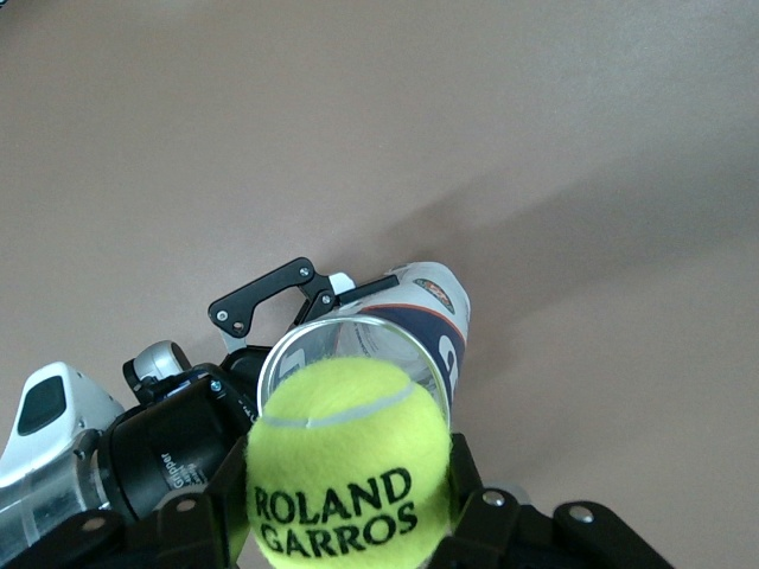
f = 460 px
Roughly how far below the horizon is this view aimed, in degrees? approx. 70°
